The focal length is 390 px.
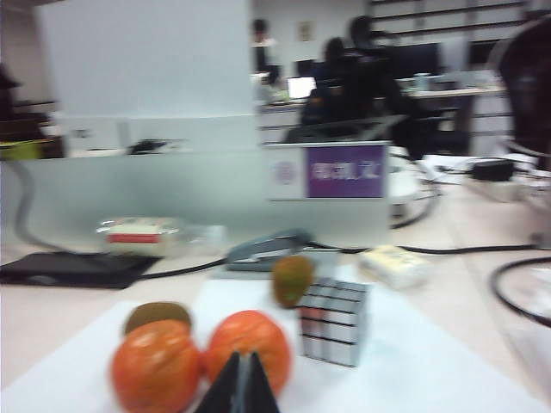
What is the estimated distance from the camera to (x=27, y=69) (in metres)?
4.57

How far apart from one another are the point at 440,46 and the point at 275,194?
421.4cm

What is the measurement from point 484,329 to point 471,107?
366.1cm

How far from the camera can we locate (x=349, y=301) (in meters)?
0.37

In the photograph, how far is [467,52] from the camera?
4205 millimetres

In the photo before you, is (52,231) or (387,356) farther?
(52,231)

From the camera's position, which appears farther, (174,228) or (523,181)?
(523,181)

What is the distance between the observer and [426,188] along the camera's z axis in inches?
34.80

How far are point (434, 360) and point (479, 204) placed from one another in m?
0.48

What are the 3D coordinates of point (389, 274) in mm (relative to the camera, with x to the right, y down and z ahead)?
(137, 88, 494)

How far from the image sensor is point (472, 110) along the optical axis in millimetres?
3578

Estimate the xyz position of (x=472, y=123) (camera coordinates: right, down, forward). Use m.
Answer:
(1.756, -0.749, 3.605)

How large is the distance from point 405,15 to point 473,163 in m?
5.39

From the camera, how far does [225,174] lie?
2.059 ft

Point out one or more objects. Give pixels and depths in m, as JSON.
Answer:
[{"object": "silver cube", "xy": [336, 320], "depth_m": 0.364}]

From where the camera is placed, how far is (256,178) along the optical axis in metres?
0.62

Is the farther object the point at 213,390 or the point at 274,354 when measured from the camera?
the point at 274,354

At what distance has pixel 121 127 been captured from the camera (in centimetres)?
84.4
